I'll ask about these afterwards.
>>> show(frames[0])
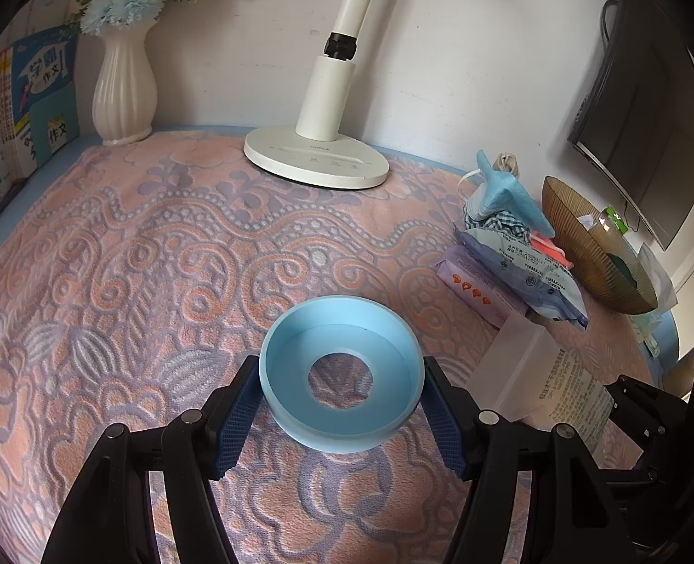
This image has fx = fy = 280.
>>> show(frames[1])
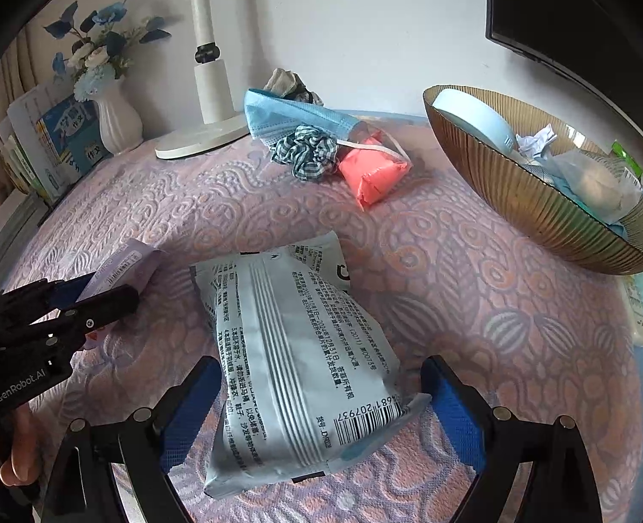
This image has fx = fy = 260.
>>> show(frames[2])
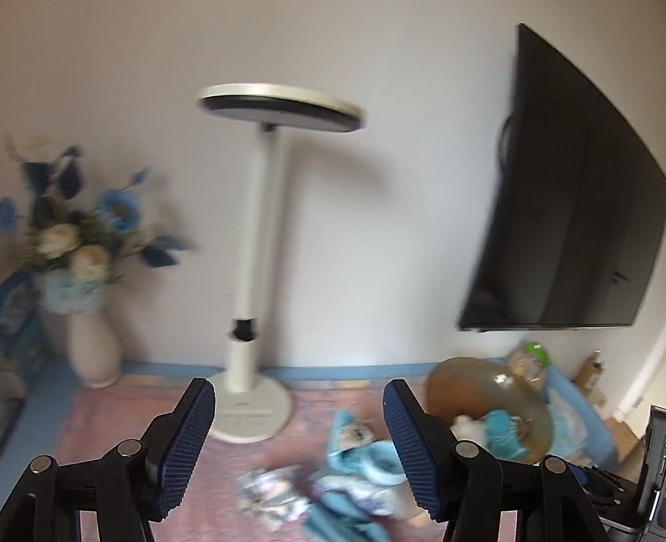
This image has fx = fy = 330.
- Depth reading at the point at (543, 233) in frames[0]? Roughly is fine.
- 0.23 m
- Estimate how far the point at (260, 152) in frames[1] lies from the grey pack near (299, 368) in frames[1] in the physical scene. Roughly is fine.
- 0.24 m
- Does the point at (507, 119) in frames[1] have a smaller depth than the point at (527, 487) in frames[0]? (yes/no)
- No
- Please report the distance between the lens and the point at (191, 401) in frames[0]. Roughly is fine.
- 0.10 m
